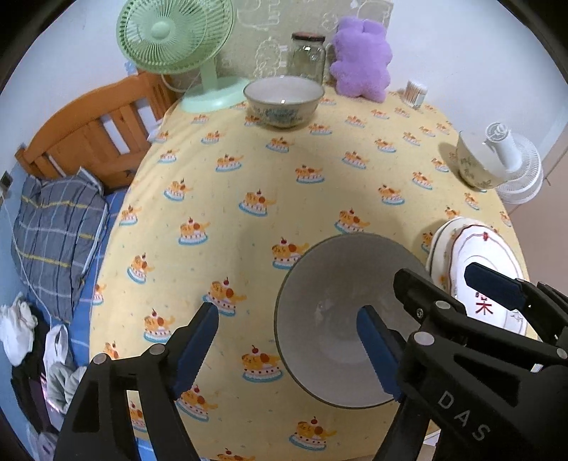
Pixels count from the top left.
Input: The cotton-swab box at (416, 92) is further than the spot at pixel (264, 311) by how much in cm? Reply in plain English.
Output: Around 16.0 centimeters deeper.
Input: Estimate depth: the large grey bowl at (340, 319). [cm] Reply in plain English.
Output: Depth: 15.9 centimeters.
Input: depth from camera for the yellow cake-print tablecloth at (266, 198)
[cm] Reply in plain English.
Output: Approximately 26.0 centimeters.
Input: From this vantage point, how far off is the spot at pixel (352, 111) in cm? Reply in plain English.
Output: It's 36.1 centimeters away.
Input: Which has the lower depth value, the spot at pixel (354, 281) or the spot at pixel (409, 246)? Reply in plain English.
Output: The spot at pixel (354, 281) is the nearer one.
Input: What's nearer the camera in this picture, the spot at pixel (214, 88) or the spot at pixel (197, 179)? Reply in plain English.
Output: The spot at pixel (197, 179) is nearer.
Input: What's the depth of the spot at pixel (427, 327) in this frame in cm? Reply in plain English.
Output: The camera is 6.7 centimeters from the spot at pixel (427, 327).
